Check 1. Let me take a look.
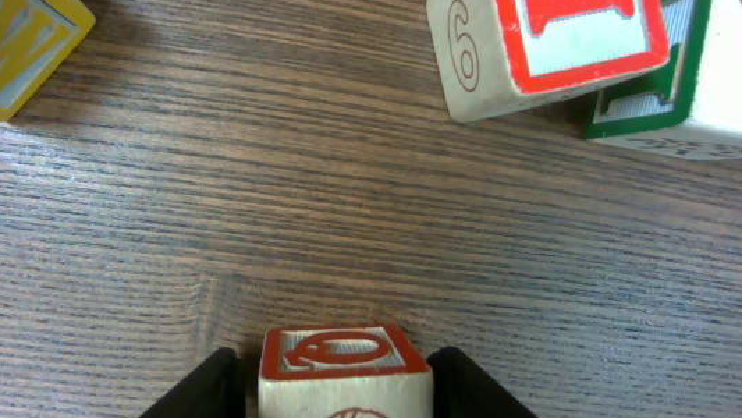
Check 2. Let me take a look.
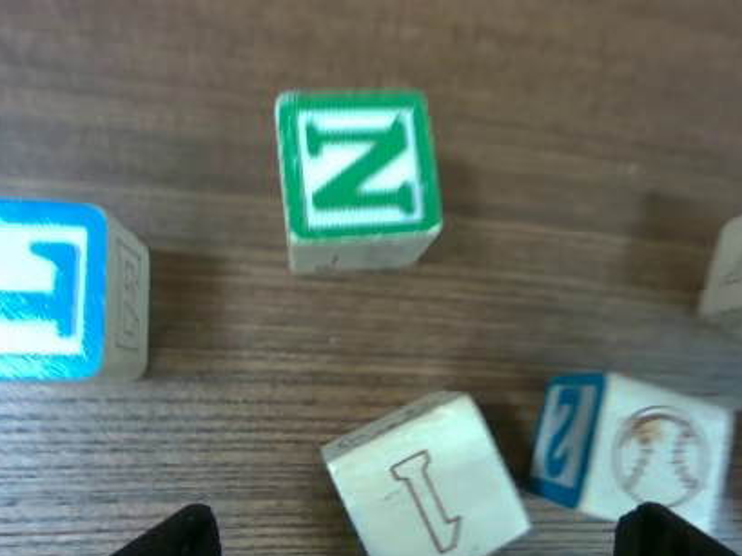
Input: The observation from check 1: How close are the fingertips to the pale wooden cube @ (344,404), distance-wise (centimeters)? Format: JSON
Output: {"result_cm": 2}
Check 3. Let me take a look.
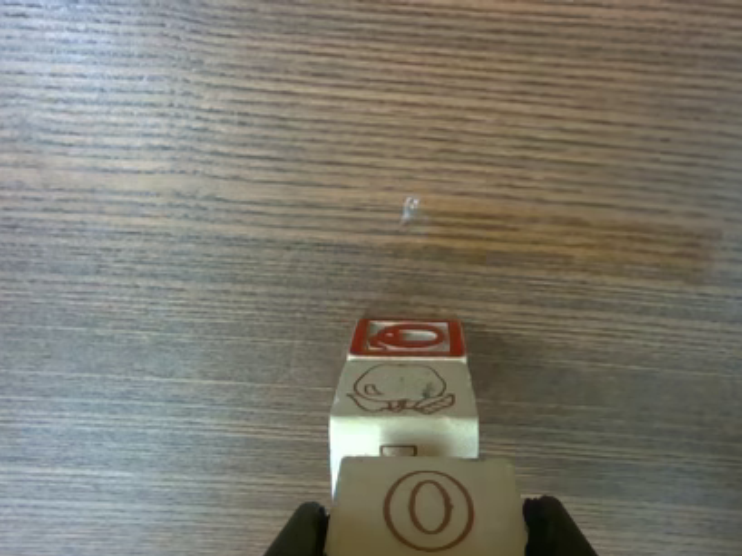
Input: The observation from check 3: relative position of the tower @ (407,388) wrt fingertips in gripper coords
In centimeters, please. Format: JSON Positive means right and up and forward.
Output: {"right_cm": 0, "up_cm": 0, "forward_cm": 4}
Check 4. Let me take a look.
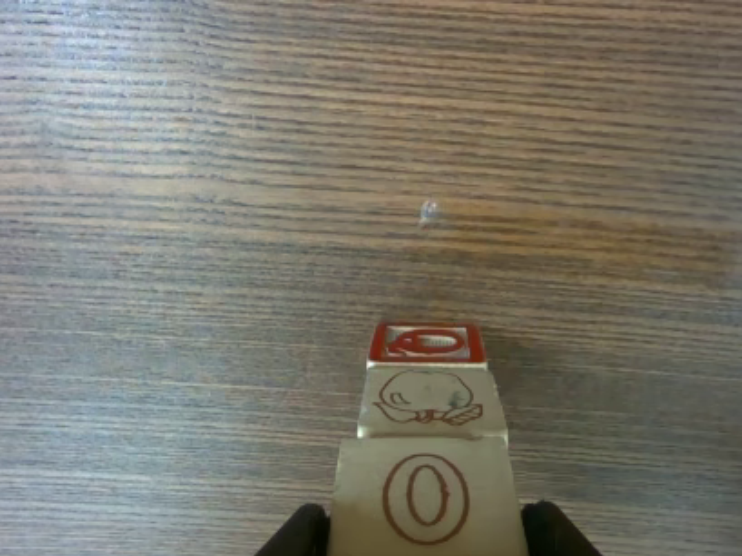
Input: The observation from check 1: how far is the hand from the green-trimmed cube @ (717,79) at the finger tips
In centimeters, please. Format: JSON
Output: {"result_cm": 9}
